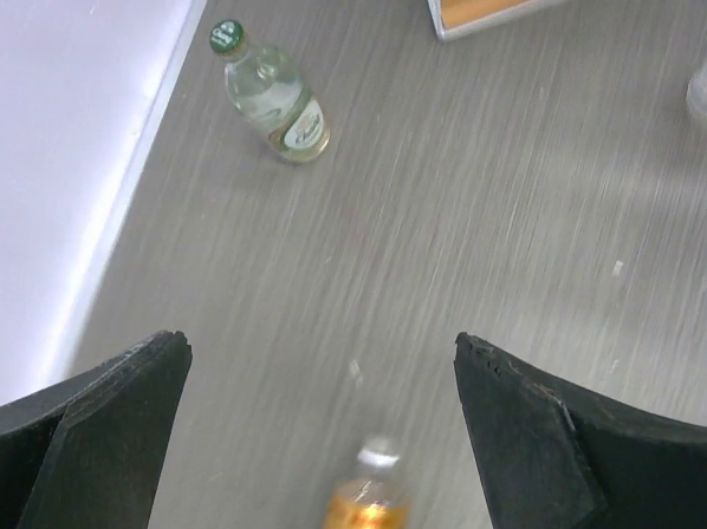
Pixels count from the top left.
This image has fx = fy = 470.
With respect to the bottle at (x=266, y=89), the fingertips show up on the right side of the frame.
As seen in the photo, from the cap at (x=227, y=34) the gripper is off to the right.
